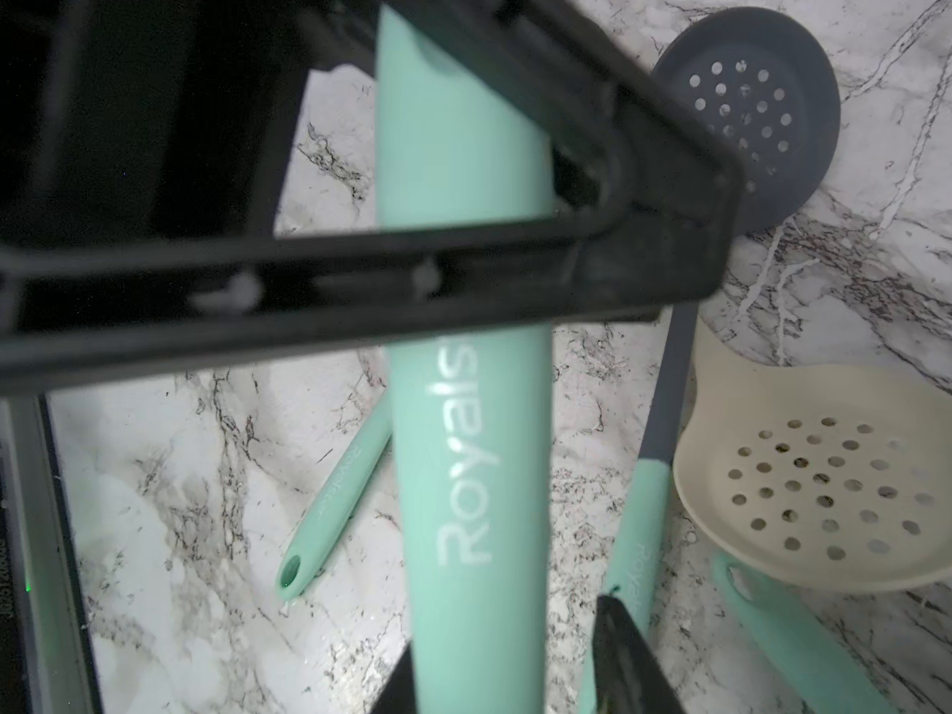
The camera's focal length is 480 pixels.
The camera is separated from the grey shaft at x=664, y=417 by 21.2 centimeters.
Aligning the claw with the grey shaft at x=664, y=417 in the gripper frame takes 6.0 centimeters to the right and 2.9 centimeters down.
